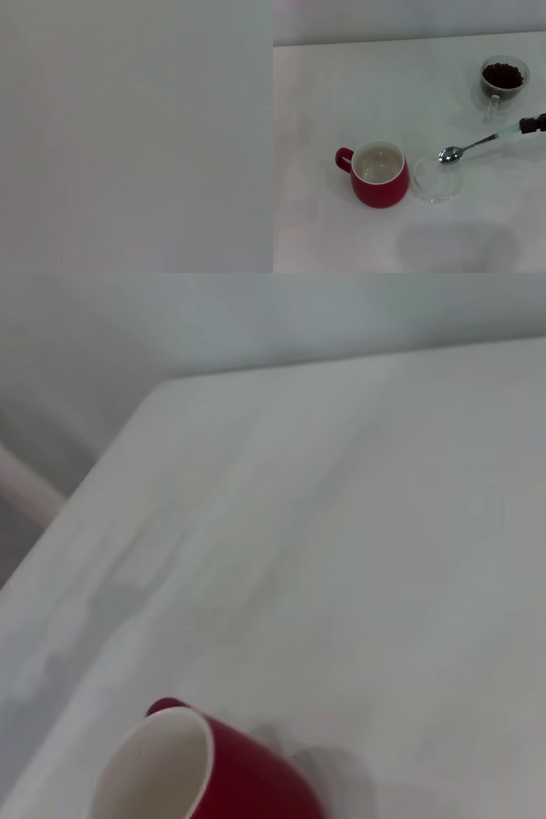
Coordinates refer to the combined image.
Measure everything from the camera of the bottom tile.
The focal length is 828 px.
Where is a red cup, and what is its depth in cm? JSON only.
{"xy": [208, 809], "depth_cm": 33.2}
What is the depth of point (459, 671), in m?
0.390
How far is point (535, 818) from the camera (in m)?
0.323
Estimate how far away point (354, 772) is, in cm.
39.7
